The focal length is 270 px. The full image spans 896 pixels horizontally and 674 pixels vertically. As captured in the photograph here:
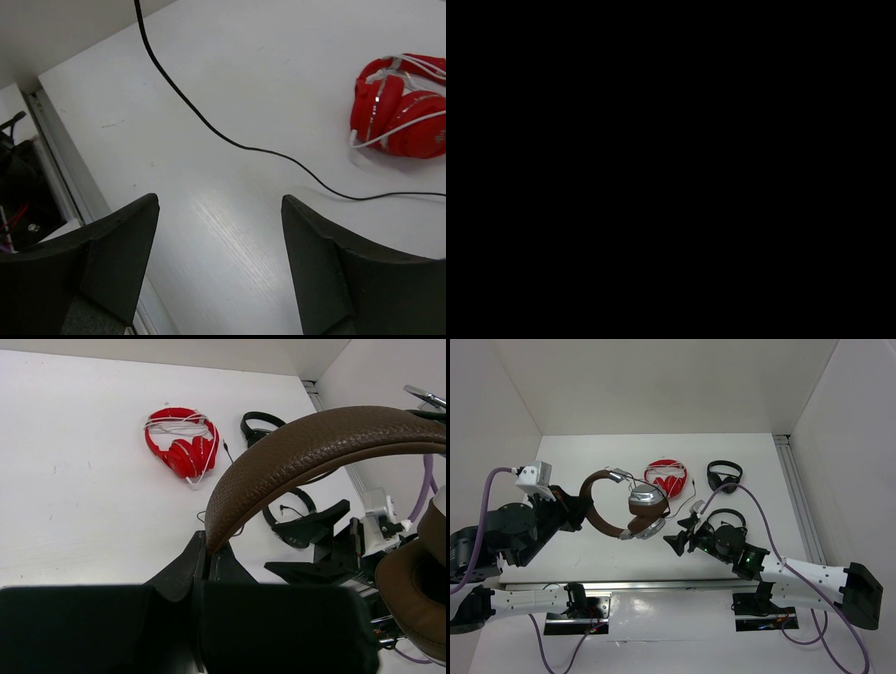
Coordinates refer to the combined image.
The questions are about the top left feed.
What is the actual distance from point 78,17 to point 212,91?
0.354 m

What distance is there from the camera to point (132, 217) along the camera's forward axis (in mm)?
112

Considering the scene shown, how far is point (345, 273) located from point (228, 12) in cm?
64.7

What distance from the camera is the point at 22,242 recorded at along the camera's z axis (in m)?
0.363

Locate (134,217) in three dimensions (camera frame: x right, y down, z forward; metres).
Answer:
(-0.039, 0.022, 0.113)

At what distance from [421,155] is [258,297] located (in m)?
0.252

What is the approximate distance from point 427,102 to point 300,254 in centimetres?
29.2

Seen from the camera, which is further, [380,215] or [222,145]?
[222,145]

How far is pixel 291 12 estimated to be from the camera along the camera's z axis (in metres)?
0.566

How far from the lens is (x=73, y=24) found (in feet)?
1.870

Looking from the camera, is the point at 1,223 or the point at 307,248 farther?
the point at 1,223

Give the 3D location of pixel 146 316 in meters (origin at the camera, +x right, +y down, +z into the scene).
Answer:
(-0.092, 0.169, 0.302)

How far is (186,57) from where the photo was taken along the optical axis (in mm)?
537

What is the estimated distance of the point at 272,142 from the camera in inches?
15.67

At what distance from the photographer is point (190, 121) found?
444 mm

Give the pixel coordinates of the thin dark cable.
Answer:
(245,147)

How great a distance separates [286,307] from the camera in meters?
0.283

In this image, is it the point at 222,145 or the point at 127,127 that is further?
the point at 127,127
